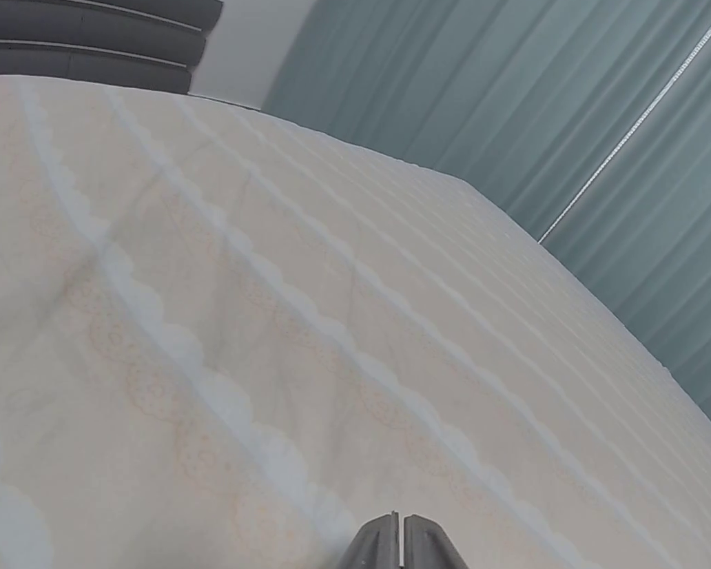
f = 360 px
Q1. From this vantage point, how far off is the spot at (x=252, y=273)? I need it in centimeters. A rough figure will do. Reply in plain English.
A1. The spot at (x=252, y=273) is at a depth of 20 centimeters.

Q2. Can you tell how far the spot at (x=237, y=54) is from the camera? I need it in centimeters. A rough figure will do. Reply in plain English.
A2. From where the picture was taken, the spot at (x=237, y=54) is about 169 centimeters away.

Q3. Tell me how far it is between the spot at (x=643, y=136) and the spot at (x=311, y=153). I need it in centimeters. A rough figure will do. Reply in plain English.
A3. The vector from the spot at (x=643, y=136) to the spot at (x=311, y=153) has a length of 131 centimeters.

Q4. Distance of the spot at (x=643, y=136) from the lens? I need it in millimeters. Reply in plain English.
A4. Relative to the camera, the spot at (x=643, y=136) sits at a depth of 1035 millimeters.

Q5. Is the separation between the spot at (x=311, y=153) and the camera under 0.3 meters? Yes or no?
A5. No.

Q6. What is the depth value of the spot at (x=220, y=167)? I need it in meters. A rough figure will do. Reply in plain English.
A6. From the viewpoint of this photo, the spot at (x=220, y=167) is 0.28 meters away.

